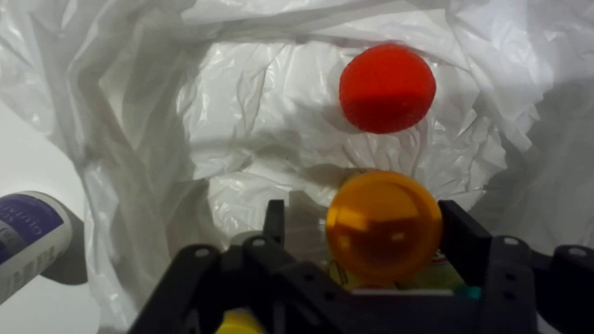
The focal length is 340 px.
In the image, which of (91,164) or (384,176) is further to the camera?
(384,176)

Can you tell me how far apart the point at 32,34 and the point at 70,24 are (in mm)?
12

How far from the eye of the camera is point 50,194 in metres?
0.203

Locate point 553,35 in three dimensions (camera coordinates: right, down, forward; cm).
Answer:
(12.7, -6.7, 17.0)

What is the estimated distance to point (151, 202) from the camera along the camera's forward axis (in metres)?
0.156

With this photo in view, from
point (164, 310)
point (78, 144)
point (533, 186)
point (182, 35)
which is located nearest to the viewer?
point (164, 310)

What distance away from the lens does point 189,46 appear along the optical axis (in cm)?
17.5

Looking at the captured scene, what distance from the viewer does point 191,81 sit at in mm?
180

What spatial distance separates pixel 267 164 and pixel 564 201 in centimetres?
16.5

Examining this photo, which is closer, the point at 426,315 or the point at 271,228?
the point at 426,315

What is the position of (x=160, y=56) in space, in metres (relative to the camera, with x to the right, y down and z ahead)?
(-0.069, -0.057, 0.172)

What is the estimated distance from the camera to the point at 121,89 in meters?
0.168

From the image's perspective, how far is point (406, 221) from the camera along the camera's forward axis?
15.1 cm

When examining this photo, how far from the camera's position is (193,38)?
173 mm

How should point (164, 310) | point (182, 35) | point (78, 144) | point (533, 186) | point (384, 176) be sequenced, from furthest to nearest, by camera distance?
point (533, 186)
point (182, 35)
point (384, 176)
point (78, 144)
point (164, 310)

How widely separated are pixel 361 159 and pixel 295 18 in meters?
0.087

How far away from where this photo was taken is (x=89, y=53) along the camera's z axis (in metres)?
0.120

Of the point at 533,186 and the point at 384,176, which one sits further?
the point at 533,186

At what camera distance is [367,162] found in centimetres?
19.9

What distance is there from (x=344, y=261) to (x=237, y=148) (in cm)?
8.5

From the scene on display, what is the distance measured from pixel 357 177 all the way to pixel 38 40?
12.6cm

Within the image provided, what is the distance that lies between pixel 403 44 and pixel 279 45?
63 mm

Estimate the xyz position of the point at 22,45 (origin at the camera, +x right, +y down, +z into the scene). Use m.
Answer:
(-0.091, -0.041, 0.112)
